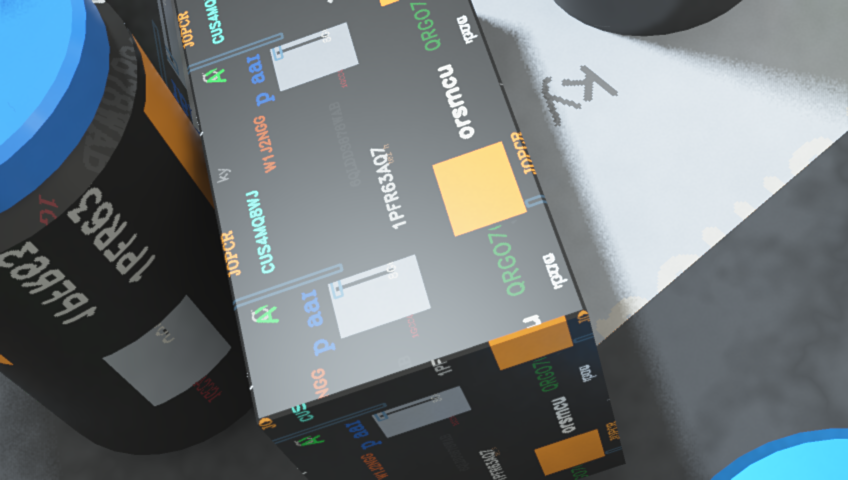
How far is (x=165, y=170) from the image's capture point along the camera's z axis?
0.278m

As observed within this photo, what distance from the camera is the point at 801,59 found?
1.214 ft

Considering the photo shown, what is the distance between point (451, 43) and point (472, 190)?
4.0cm

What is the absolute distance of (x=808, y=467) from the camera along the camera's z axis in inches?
10.90

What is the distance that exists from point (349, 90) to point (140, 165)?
0.050 m

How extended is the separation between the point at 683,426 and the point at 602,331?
3.5 cm

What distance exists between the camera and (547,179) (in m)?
0.369

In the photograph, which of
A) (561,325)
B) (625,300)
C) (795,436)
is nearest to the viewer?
(561,325)

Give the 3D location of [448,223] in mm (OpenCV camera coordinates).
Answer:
(5, -3, 262)

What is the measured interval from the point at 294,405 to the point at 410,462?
1.82 inches

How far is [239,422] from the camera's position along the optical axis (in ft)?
1.158

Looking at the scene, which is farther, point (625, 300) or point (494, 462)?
point (625, 300)

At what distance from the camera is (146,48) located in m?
0.380

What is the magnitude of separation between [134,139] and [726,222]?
170mm

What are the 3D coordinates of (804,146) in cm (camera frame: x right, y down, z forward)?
(10.8, -2.7, 35.6)

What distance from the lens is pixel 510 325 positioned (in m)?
0.247

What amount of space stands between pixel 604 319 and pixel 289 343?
0.116m

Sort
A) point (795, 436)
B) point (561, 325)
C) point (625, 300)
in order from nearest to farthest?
point (561, 325)
point (795, 436)
point (625, 300)

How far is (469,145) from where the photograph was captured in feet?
0.887

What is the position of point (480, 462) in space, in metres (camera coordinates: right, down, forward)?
(0.013, 0.053, 0.296)

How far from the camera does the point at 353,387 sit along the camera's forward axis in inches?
9.78

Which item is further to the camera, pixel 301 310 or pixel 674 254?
pixel 674 254
